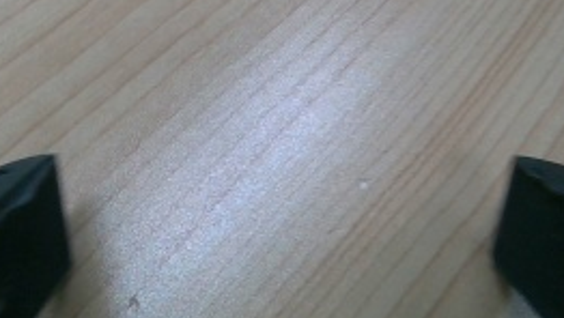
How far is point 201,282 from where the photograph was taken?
0.310 ft

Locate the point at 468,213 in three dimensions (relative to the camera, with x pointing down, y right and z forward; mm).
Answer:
(12, 41, 105)

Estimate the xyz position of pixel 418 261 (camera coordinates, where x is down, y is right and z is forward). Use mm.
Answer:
(22, 29, 100)

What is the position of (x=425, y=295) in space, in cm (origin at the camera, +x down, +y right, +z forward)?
(2.8, 2.9, 9.7)

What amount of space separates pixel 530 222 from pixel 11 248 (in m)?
0.084

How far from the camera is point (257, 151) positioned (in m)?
0.108

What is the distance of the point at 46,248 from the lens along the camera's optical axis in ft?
0.252

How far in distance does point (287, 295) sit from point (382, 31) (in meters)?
0.073

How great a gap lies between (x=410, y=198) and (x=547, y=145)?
3.7cm

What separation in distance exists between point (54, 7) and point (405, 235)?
0.105 metres

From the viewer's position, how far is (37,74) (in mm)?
112

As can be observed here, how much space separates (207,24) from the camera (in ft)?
0.400

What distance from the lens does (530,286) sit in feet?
0.272

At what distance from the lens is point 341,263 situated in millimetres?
98

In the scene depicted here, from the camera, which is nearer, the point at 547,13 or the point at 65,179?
the point at 65,179

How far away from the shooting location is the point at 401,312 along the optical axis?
95 mm

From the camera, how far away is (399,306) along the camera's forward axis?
9.6 cm

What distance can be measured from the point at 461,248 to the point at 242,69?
65 mm

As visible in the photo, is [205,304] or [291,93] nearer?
[205,304]

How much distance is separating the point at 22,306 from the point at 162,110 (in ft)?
0.180

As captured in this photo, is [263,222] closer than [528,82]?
Yes
